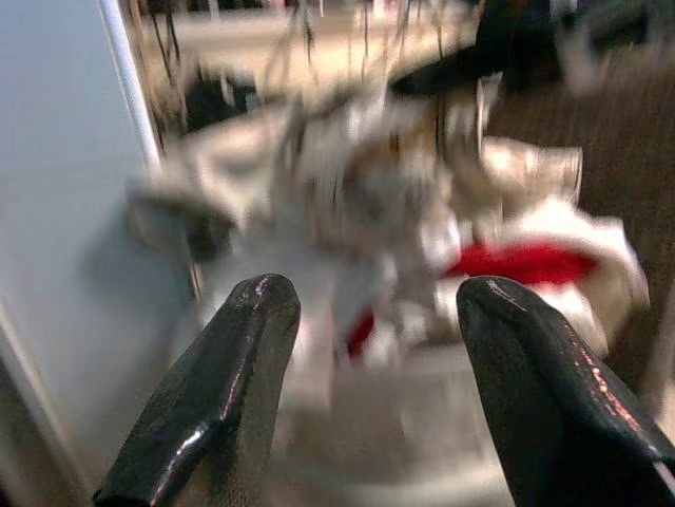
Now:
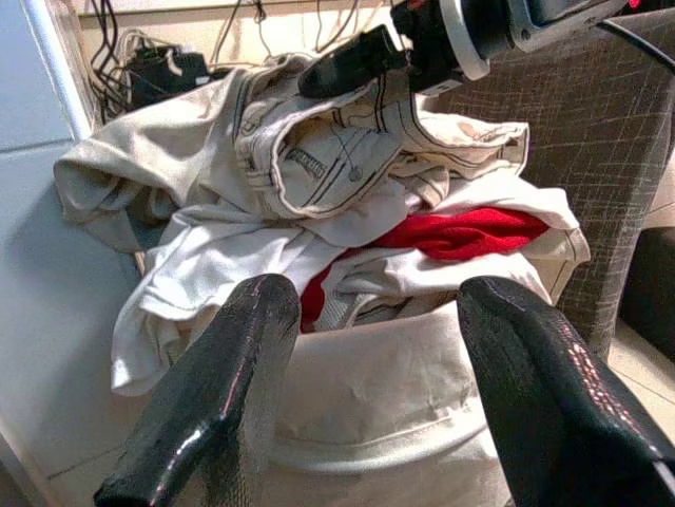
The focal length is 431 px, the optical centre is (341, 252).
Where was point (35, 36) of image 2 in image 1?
[116, 75]
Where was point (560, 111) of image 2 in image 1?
[615, 140]
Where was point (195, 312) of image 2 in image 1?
hidden
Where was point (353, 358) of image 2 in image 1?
[402, 389]
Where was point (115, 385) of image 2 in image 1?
hidden
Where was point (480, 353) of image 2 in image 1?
on the gripper
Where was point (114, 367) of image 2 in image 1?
hidden
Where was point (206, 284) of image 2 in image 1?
hidden
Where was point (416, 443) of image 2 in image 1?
[462, 478]
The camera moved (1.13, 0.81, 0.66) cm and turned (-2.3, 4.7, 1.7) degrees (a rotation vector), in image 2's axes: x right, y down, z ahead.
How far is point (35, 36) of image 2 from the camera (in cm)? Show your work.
In image 1: (116, 75)
Lens distortion: small
With the camera's turn undone = (116, 75) rotated by (2.3, -4.7, -1.7) degrees = (58, 53)
Shift in x = 58 - 35 = 23 px
Pixels from centre = 58 - 341 = -283 px
Depth = (focal length · move right - pixels from centre · move ahead) / shift = (431 · 1.13 - (-283) · 0.66) / 23 = (487.03 - (-186.78)) / 23 = 673.81 / 23 = 29.3 cm
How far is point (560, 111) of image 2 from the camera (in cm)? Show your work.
In image 1: (615, 140)
Lens distortion: small
With the camera's turn undone = (615, 140) rotated by (2.3, -4.7, -1.7) degrees = (567, 120)
Shift in y = 120 - 111 = 9 px, too small to triangulate
Estimated depth ≈ 50.1 cm
